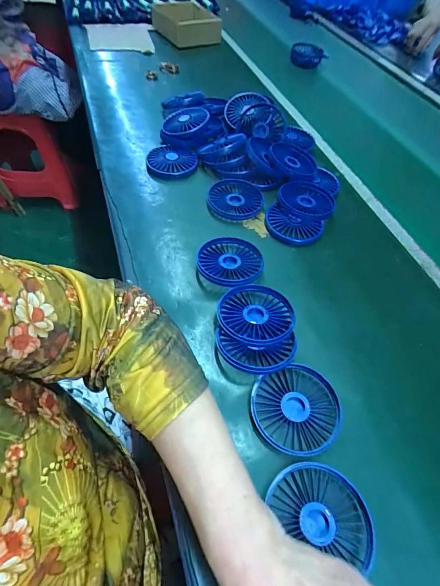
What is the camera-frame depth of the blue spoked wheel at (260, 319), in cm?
36.9
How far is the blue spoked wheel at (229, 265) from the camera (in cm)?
42.4
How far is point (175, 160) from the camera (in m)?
0.55
